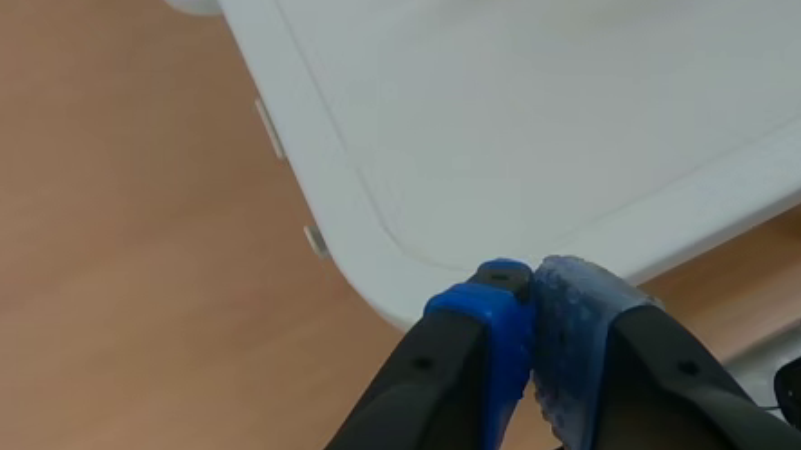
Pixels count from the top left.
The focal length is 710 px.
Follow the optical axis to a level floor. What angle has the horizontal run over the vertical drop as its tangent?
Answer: 25 degrees
